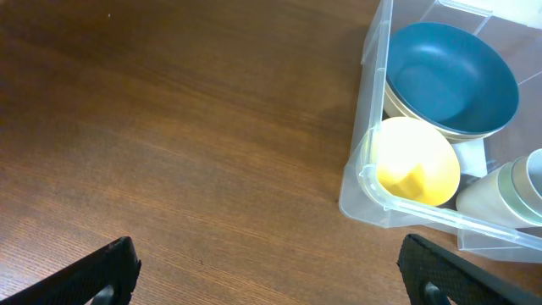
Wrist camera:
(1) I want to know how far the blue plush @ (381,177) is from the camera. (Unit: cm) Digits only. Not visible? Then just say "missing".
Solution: missing
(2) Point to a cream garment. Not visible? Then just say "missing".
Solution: missing
